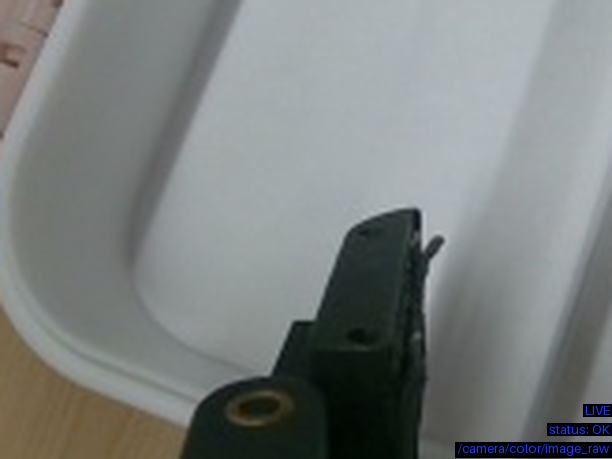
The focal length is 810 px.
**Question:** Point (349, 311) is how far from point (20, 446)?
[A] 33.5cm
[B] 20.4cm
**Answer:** [B] 20.4cm

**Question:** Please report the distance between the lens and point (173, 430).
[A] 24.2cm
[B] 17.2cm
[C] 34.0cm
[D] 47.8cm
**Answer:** [A] 24.2cm

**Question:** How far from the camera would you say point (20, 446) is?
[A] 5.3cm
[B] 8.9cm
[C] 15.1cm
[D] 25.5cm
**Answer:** [D] 25.5cm

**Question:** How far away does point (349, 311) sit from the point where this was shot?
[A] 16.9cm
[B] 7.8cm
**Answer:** [B] 7.8cm

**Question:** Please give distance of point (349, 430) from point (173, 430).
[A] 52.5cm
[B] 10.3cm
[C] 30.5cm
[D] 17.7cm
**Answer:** [D] 17.7cm

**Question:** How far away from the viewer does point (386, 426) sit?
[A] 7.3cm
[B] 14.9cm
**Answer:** [A] 7.3cm

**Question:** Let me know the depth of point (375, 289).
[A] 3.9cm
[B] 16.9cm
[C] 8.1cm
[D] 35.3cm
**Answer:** [C] 8.1cm

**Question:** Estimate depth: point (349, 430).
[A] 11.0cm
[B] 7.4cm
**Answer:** [B] 7.4cm

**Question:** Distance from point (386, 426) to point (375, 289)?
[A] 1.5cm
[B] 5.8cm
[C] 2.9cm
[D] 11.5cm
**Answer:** [A] 1.5cm

